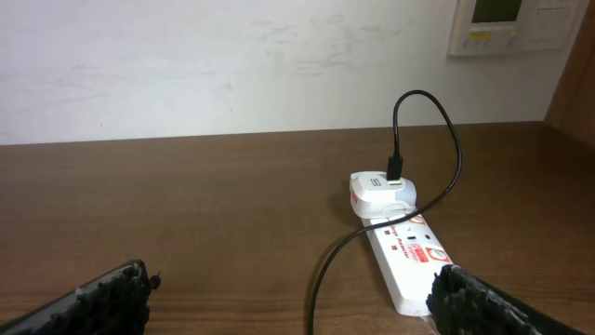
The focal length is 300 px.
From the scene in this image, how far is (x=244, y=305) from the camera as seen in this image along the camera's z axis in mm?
277

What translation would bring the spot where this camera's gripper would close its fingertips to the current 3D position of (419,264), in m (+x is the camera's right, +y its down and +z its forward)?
(0.117, 0.057, 0.186)

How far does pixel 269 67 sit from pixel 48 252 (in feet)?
1.394

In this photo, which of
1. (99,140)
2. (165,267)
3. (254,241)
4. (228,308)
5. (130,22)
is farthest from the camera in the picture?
(99,140)

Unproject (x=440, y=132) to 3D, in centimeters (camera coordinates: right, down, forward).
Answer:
(29.0, -6.7, 60.0)

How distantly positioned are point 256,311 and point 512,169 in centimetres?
44.4

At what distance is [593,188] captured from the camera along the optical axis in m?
0.421

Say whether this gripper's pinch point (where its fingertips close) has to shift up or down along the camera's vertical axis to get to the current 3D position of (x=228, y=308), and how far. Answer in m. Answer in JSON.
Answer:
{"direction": "down", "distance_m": 0.095}

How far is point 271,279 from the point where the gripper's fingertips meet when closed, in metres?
0.224

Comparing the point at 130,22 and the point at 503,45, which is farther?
the point at 503,45

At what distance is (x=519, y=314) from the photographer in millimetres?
63

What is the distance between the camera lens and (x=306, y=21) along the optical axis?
524 millimetres

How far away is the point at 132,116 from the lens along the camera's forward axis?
1.923ft

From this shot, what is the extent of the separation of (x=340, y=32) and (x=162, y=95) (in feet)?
1.150

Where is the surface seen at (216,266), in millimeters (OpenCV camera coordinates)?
(-83, 106, 319)

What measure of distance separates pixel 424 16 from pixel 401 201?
0.379m

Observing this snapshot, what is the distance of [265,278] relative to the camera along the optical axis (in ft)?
0.994

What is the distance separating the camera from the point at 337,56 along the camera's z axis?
21.82 inches

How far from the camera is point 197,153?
0.550m

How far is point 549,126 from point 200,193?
69.3cm

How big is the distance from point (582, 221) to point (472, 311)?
0.420m

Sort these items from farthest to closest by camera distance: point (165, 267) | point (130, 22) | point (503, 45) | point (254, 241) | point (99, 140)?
point (99, 140)
point (503, 45)
point (130, 22)
point (254, 241)
point (165, 267)

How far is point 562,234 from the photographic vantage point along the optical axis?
345mm

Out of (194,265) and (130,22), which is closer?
(194,265)

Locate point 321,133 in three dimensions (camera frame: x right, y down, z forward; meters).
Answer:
(0.053, -0.066, 0.610)

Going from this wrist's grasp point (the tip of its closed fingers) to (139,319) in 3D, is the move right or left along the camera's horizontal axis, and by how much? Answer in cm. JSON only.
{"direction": "left", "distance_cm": 4.7}
